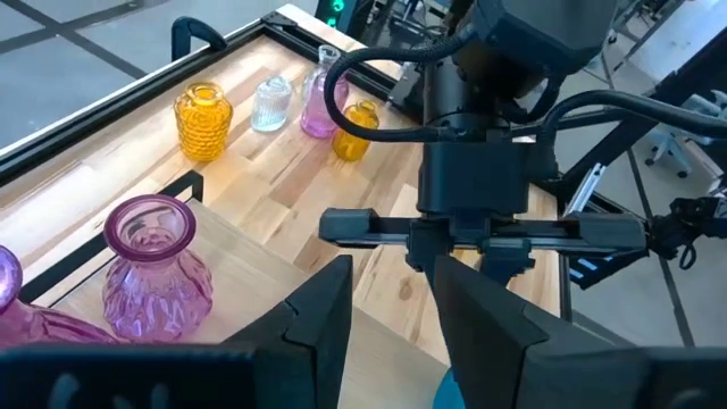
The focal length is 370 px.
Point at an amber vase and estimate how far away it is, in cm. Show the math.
Location: (202, 108)
Edges: (203, 83), (203, 160)
Span in pixels = 160 - 83 = 77 px
Physical span: about 10.6 cm
Distance = focal length * physical span / span in pixels = 370 * 10.6 / 77 = 50.9 cm
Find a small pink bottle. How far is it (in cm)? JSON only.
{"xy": [319, 126], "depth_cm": 62.5}
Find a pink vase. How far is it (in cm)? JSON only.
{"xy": [157, 289], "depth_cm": 18.8}
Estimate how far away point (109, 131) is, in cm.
50.0
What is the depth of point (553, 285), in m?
0.621
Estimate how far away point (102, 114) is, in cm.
50.0
